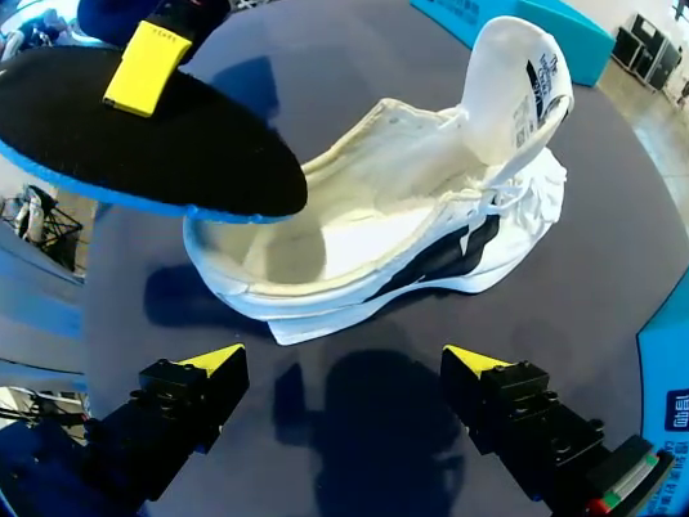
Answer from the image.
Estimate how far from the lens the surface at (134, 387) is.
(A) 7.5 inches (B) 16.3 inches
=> (A)
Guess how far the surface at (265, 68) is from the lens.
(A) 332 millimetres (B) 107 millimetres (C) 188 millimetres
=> (A)
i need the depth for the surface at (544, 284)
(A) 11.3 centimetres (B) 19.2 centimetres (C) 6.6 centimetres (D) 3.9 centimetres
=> (B)
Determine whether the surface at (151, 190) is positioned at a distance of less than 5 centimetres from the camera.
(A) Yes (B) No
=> (B)
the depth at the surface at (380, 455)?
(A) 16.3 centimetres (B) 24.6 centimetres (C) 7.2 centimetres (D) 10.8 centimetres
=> (A)
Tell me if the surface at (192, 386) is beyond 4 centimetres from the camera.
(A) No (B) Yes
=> (B)
